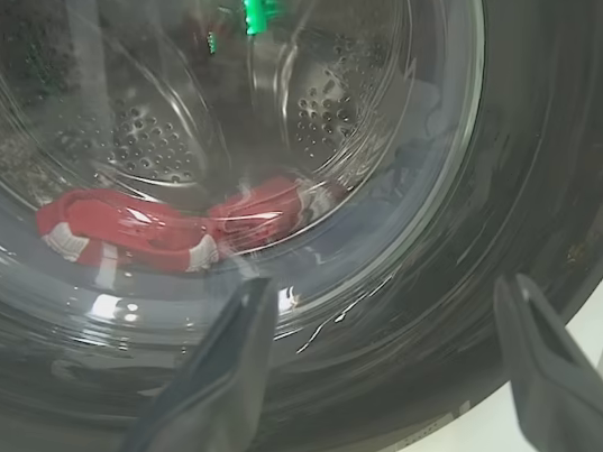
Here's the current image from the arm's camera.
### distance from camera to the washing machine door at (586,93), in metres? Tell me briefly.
Its depth is about 0.240 meters.

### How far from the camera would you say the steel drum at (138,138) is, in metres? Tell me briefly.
That's 0.359 meters.

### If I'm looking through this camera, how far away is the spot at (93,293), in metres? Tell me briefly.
Estimated at 0.344 meters.

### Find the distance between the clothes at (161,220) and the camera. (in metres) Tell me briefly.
The clothes at (161,220) sits about 0.379 meters away.

